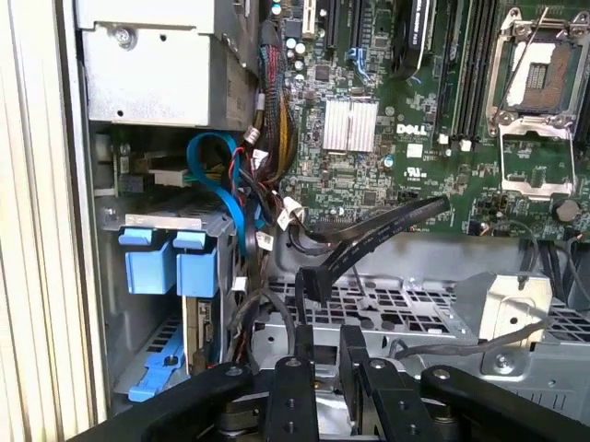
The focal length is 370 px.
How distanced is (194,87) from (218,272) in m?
0.101

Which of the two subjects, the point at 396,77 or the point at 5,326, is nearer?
the point at 5,326

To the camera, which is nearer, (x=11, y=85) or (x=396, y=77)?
(x=11, y=85)

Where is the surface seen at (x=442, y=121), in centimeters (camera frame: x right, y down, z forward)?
(12.2, -8.7, 30.3)

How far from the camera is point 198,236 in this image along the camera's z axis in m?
0.205

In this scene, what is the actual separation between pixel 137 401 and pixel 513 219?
1.111 feet

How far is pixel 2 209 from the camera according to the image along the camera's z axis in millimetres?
183

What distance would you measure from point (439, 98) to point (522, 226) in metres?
0.144

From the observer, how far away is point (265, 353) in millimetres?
285

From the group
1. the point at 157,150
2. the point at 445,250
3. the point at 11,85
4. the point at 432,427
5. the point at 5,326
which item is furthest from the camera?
the point at 445,250

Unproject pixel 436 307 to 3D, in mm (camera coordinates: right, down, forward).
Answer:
(127, 74, 327)

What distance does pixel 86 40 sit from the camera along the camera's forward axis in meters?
0.174

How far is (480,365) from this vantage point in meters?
0.283

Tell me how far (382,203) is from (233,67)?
0.587ft

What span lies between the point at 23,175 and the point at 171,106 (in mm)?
81

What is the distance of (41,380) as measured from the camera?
20.6 cm

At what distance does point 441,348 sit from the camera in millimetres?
243

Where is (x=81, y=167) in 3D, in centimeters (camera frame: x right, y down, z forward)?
(-11.0, -3.0, 18.6)

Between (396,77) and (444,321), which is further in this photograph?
(444,321)

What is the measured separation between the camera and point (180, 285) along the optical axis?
0.212m

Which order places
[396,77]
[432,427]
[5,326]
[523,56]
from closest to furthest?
[432,427] → [5,326] → [396,77] → [523,56]

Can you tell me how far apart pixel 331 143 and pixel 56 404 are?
10.53 inches

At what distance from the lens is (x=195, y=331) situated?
226 mm
